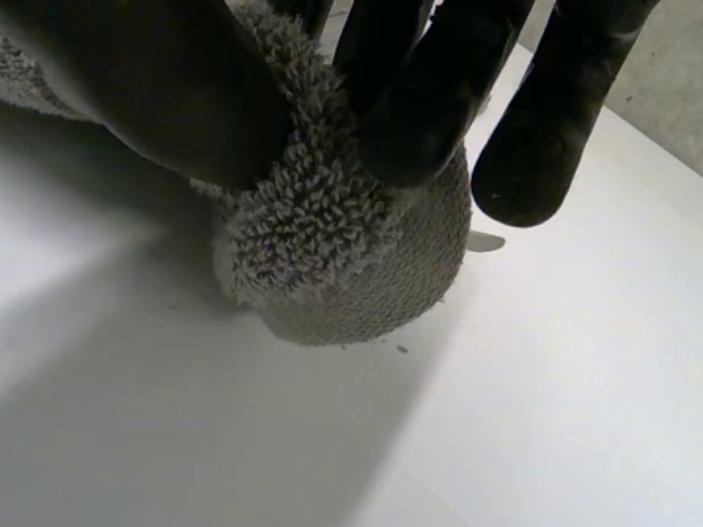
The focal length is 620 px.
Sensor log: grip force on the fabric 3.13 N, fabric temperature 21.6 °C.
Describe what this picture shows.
Black robotic fingers hold a fuzzy grey piece of fabric over a smooth white surface.
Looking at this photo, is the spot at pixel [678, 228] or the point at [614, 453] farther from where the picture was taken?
spot at pixel [678, 228]
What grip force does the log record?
3.13 N
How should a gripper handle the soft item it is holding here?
Pinch it gently but firmly enough that the fabric doesn't slip or snag.
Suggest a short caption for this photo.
Dark fingers gripping looped grey fabric
